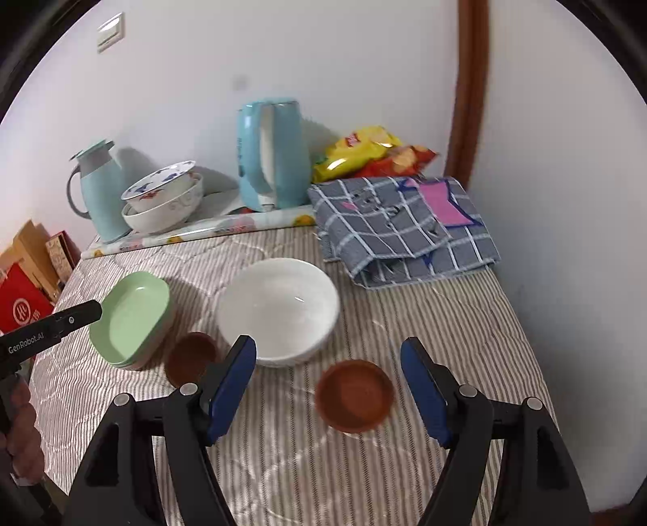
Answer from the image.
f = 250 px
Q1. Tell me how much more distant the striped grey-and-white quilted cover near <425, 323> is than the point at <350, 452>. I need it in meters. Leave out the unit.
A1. 0.095

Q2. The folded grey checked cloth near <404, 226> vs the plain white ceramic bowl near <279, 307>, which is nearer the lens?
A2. plain white ceramic bowl

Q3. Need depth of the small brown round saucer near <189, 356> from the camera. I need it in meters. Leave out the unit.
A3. 0.243

